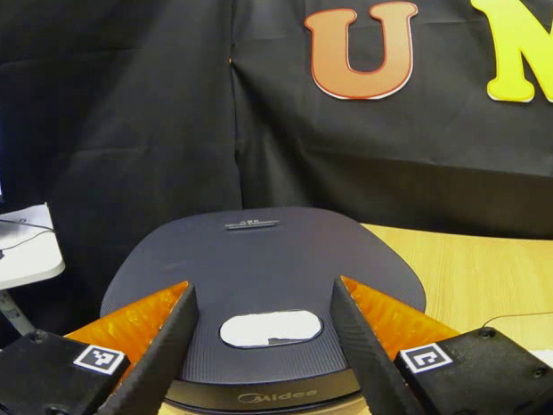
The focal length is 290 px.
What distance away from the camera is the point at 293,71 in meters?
0.681

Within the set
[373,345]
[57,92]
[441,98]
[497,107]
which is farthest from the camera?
[57,92]

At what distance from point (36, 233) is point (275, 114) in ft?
2.493

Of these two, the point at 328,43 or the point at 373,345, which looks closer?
the point at 373,345

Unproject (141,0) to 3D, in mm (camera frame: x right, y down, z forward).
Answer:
(-430, -716, 576)

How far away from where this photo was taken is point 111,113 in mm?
707

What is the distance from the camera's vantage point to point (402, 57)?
1.646 ft

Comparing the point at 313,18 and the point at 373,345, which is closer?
the point at 373,345

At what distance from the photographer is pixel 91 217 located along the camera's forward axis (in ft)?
2.554

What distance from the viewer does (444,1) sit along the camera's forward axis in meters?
0.374

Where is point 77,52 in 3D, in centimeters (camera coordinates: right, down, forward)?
(-59.2, -49.0, 55.6)

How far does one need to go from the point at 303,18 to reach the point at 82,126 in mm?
763

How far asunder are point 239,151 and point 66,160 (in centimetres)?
57.2

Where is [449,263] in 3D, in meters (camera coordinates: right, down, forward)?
(0.322, 0.130, 0.453)

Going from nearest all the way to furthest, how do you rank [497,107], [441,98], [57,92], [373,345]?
[373,345] < [497,107] < [441,98] < [57,92]

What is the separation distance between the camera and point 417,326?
0.326 ft

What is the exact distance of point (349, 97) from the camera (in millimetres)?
611

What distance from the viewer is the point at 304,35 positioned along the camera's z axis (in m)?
0.639

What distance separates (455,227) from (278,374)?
2.052 ft

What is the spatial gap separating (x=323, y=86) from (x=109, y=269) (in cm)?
95.2

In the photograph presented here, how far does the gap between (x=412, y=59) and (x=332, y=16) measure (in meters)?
0.265

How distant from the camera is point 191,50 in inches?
28.51

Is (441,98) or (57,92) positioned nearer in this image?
(441,98)
